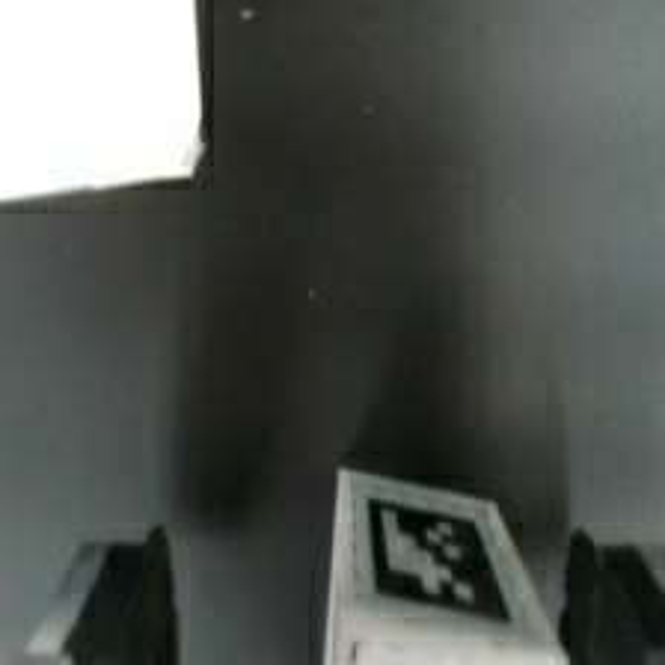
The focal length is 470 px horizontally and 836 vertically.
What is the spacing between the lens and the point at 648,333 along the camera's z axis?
3.51 inches

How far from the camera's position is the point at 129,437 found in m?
0.091

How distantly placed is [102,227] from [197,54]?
2.5cm

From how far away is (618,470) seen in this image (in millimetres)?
92

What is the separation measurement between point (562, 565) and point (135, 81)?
9.6 cm

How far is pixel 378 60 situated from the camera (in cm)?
8.4

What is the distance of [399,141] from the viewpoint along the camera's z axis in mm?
86

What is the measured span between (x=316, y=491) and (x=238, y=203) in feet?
0.113

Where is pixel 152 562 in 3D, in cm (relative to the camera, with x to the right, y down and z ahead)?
(-2.9, 2.1, 7.3)

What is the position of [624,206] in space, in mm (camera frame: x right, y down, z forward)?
(53, -13, 87)

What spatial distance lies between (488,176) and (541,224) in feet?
0.037

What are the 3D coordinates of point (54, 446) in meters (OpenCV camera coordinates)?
(-0.054, 0.013, 0.091)

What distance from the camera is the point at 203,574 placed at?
93 mm

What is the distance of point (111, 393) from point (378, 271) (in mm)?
53

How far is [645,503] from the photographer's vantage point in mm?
92

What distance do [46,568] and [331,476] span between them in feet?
0.189

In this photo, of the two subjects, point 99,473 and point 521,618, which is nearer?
point 521,618

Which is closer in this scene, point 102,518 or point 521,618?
point 521,618

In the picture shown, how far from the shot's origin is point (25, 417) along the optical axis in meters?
0.090

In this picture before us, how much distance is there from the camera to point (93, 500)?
0.302ft

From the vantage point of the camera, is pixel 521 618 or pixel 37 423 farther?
pixel 37 423
